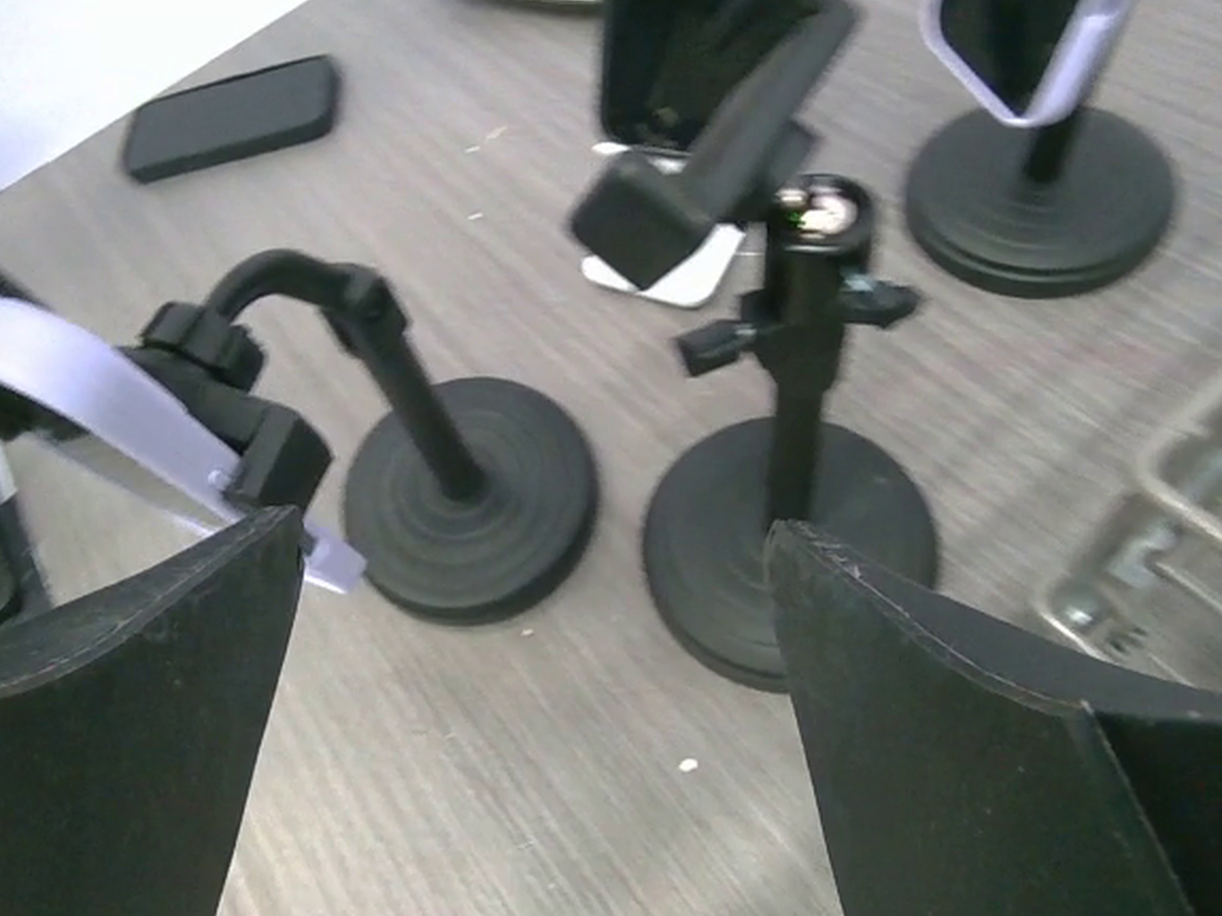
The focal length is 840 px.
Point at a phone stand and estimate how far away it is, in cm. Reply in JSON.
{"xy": [472, 483], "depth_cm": 34.5}
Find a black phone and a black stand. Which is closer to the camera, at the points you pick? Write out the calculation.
Black phone: at (279, 107), depth ~ 53.5 cm
Black stand: at (1055, 209), depth ~ 35.8 cm
Depths: 35.8 < 53.5
Closer to the camera: black stand
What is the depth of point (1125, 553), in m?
0.22
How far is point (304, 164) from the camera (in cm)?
51.8
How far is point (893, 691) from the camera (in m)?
0.10
